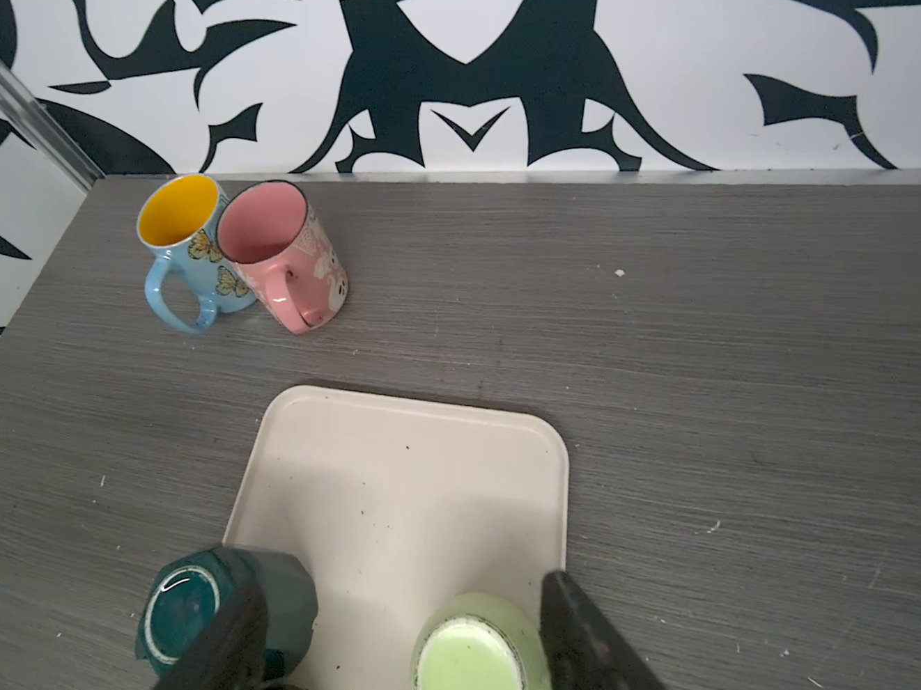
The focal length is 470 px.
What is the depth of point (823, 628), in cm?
29.6
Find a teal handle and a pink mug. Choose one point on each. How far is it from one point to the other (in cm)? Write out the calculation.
Teal handle: at (161, 264), depth ≈ 42.7 cm
Pink mug: at (287, 264), depth ≈ 39.1 cm
Gap in the image plane ≈ 12.2 cm
Depth gap = 42.7 - 39.1 = 3.6 cm
Straight-line distance = √(gap in the image plane² + depth gap²) = √(12.2² + 3.6²) = 12.7 cm
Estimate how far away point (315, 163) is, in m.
0.62
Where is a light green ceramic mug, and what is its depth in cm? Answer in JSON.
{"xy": [477, 662], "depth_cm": 23.9}
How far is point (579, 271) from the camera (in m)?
0.45
